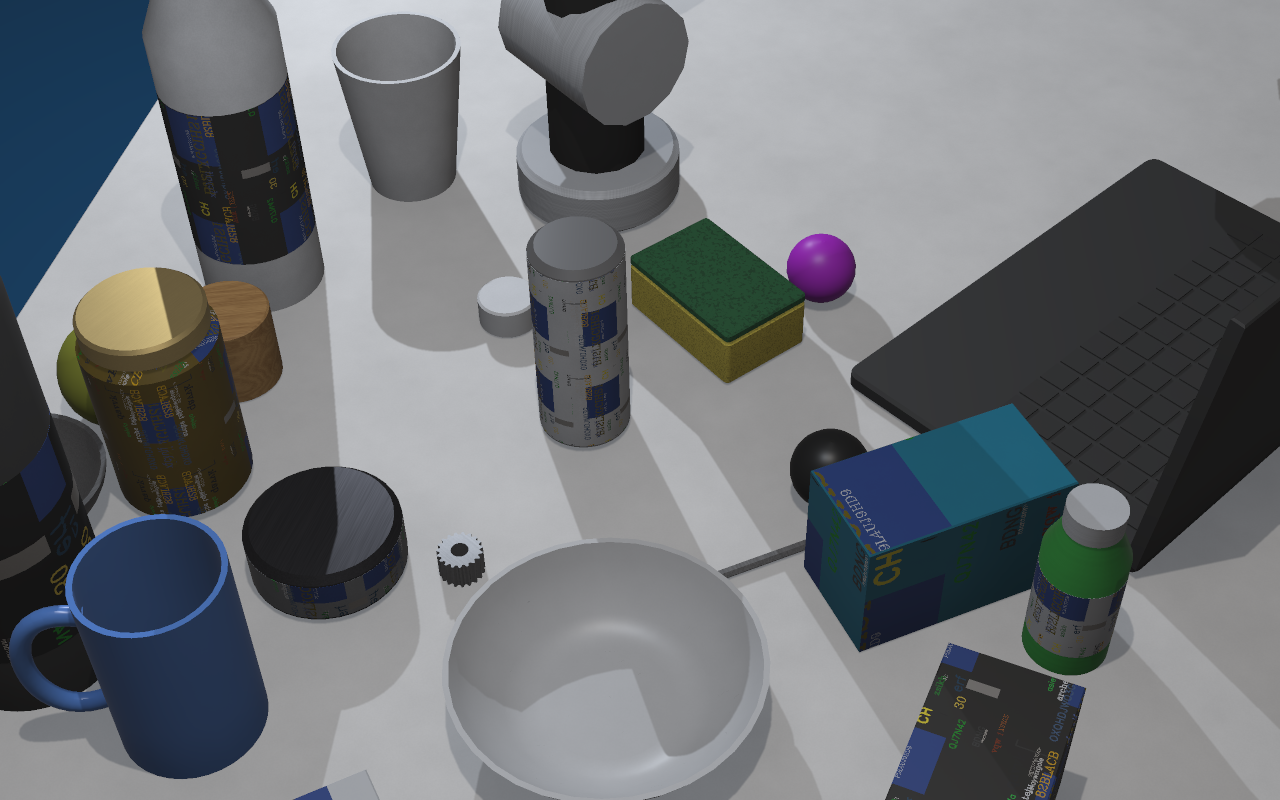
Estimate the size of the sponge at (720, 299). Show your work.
Physical span ≈ 10.4 cm
Edges: (654, 244), (782, 352)
Apparent span = √((782 - 654)² + (352 - 244)²) = 167 px
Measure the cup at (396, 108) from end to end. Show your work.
Physical span ≈ 12.3 cm
Edges: (396, 12), (396, 200)
Apparent span = 200 - 12 = 188 px
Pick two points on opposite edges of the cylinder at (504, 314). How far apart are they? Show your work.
Physical span ≈ 3.9 cm
Edges: (501, 277), (506, 337)
Apparent span = √((506 - 501)² + (337 - 277)²) = 60 px
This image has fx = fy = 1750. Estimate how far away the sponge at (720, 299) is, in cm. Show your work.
Distance = focal length · physical span / apparent span = 1750 · 10.4 / 167 = 109.0 cm
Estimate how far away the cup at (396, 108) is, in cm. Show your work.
Distance = focal length · physical span / apparent span = 1750 · 12.3 / 188 = 114.5 cm
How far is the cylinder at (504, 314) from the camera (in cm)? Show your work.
Distance = focal length · physical span / apparent span = 1750 · 3.9 / 60 = 113.8 cm
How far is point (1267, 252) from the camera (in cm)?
110.5
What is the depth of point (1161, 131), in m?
1.219
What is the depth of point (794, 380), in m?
1.049
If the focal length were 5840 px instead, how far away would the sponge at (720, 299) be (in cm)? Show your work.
Distance = focal length · physical span / apparent span = 5840 · 10.4 / 167 = 363.7 cm
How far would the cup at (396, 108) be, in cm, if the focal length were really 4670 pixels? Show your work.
Distance = focal length · physical span / apparent span = 4670 · 12.3 / 188 = 305.5 cm
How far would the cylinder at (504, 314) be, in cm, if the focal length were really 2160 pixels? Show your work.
Distance = focal length · physical span / apparent span = 2160 · 3.9 / 60 = 140.4 cm
